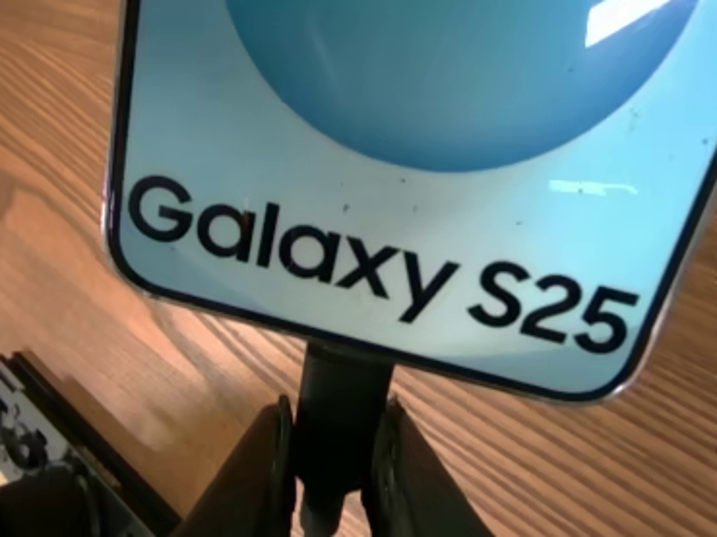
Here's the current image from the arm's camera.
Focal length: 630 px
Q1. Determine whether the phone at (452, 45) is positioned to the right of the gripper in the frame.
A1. yes

